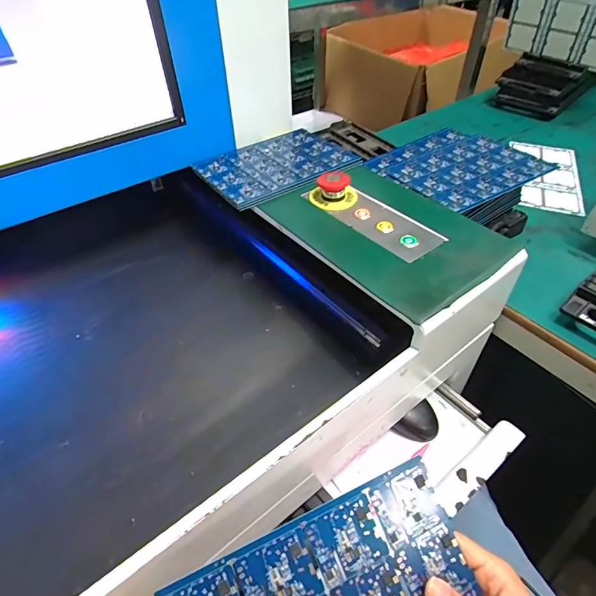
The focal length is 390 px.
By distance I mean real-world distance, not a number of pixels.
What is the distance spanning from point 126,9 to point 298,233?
32.5cm

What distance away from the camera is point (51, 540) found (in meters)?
0.314

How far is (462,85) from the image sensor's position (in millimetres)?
1055

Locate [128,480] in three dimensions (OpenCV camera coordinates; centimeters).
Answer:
(-15.0, 16.1, 34.5)

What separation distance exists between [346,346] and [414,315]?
0.111 meters

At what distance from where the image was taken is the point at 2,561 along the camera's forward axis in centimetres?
30.6

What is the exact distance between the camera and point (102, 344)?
1.679 ft

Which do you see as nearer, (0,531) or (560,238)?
(0,531)

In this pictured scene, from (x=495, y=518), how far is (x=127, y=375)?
54.4 centimetres

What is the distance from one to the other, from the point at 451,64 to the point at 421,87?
16.2cm

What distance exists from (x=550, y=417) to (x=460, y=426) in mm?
232

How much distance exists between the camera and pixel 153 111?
0.514m

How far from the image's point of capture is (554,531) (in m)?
0.668

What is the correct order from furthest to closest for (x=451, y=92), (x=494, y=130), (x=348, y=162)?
(x=451, y=92) > (x=494, y=130) > (x=348, y=162)

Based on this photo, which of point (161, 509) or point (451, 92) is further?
point (451, 92)

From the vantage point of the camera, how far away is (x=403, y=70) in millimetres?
1214

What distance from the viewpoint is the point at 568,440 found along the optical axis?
0.615 meters

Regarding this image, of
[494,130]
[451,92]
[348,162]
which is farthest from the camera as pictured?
[451,92]

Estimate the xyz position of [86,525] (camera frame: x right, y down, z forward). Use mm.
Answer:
(-173, 186, 321)

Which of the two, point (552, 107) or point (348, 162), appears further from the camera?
point (552, 107)

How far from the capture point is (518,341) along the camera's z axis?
491 mm

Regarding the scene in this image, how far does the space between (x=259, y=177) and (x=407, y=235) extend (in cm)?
21.1

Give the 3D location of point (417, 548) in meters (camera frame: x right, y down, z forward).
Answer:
(0.081, 0.171, 0.267)
